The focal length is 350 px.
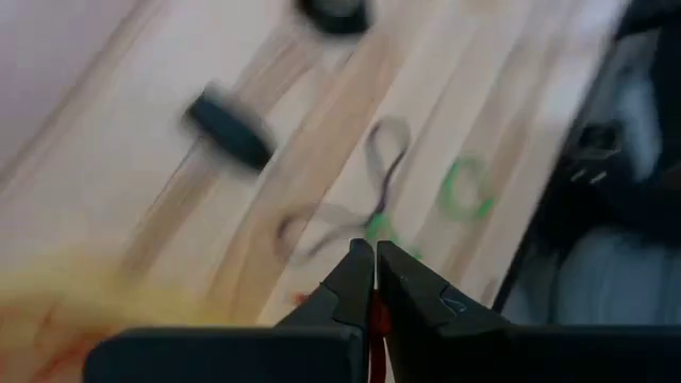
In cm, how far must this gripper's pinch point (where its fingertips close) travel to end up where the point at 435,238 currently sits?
20.1

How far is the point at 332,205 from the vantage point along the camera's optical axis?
236 mm

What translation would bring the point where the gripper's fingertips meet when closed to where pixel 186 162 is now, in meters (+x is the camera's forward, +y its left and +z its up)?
(0.073, 0.094, 0.036)

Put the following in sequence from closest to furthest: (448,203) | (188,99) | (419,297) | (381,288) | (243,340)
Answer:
(243,340)
(419,297)
(381,288)
(188,99)
(448,203)

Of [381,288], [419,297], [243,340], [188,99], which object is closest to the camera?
[243,340]

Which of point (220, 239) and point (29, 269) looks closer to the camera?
point (29, 269)

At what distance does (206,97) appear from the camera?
6.61 inches

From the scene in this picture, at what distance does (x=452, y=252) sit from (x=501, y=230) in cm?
7.4

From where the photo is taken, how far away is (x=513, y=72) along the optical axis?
330mm

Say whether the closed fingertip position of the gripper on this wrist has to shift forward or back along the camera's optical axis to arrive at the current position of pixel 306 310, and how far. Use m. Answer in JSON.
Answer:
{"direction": "back", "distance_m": 0.046}

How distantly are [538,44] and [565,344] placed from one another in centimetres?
39.7

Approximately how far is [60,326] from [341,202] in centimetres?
16.3

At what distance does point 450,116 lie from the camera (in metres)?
0.289

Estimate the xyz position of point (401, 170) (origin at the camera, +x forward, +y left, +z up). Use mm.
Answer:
(266, -45, 19)

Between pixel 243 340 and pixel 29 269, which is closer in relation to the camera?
pixel 243 340

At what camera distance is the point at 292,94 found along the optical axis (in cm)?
21.1

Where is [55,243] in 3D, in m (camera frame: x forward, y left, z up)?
(0.156, 0.132, -0.022)

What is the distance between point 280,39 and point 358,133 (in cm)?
7.8

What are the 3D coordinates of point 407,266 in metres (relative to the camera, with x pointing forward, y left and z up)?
(0.085, -0.016, -0.018)

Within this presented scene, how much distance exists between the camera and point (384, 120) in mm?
252

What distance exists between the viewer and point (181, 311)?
190 millimetres

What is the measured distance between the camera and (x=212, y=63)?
184 millimetres

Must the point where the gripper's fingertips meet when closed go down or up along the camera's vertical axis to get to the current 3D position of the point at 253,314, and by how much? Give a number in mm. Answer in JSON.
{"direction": "down", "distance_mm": 55}

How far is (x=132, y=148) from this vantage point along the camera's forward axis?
16.9cm

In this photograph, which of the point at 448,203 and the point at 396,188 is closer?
the point at 396,188

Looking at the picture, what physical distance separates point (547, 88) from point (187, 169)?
1.200 feet

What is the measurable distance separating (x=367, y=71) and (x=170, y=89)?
0.416 ft
